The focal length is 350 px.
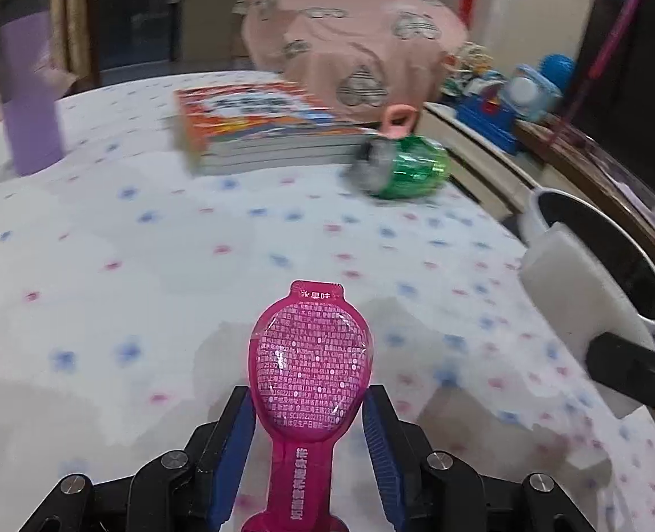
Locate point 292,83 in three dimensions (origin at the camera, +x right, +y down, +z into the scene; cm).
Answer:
(-4.2, -24.1, 41.9)

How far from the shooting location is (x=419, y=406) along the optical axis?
0.16m

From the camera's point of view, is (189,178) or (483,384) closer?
(483,384)

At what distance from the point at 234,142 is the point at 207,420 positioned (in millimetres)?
216

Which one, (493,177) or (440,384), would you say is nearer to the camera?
(440,384)

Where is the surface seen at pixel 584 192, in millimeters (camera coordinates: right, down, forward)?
(730, -229, 791)

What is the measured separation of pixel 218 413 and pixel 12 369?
0.389 ft

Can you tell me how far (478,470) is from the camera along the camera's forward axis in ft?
0.45

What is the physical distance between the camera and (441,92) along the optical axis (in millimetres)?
1369

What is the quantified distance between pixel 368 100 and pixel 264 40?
654 millimetres

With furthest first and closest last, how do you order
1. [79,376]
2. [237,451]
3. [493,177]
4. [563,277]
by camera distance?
[493,177], [79,376], [563,277], [237,451]

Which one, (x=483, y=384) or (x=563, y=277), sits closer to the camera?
(x=563, y=277)

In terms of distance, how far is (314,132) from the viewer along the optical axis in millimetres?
309

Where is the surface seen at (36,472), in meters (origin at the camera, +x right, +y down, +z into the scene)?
(-0.126, 0.085, 0.093)

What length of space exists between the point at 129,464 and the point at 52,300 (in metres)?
0.11

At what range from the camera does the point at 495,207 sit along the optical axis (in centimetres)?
110.0

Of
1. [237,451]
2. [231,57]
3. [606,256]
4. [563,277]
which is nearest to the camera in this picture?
[237,451]

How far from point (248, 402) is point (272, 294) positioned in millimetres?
96

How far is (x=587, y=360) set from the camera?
0.10m

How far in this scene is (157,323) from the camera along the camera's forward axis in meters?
0.17

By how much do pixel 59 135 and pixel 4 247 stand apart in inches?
6.03

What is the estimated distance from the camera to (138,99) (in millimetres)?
411

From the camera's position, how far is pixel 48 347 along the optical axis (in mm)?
138
